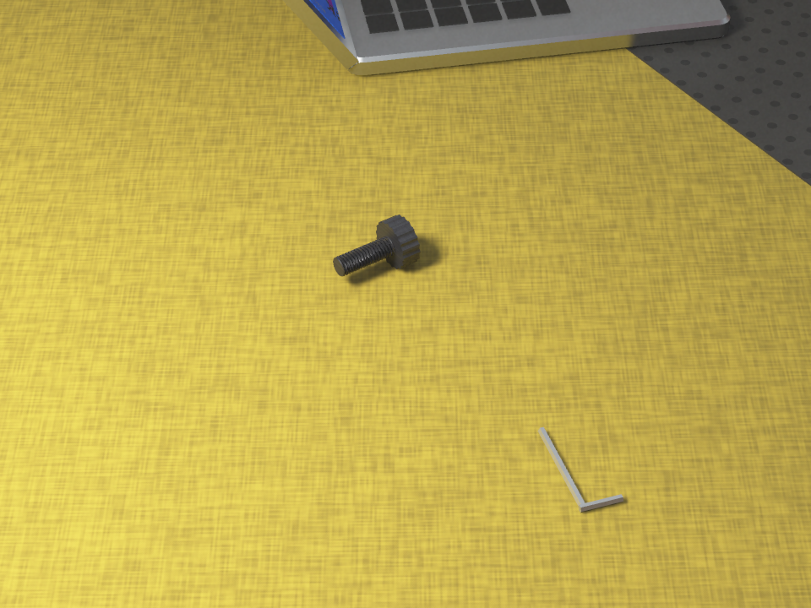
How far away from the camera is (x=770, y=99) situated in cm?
102.0

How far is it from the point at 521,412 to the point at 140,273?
0.201 metres

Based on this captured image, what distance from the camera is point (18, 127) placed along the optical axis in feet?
3.318

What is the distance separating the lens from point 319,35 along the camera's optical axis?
1018 millimetres

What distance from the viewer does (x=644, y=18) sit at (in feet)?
3.476

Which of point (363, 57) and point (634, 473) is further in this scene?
point (363, 57)

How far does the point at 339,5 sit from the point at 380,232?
0.656ft

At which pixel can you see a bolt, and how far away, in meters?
[386,247], 0.908 meters

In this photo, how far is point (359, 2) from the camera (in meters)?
1.076

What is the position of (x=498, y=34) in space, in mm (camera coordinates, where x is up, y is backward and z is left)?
(145, -1049, -50)

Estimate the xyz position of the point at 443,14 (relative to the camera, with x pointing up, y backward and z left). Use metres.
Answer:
(0.158, -1.063, -0.021)

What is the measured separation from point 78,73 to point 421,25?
0.187 meters

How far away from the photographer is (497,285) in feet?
2.980

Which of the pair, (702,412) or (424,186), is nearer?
(702,412)

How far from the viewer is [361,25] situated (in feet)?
3.470

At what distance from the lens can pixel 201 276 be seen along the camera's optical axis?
91.7 cm

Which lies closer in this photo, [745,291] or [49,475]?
[49,475]

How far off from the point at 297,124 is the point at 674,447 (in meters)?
0.295
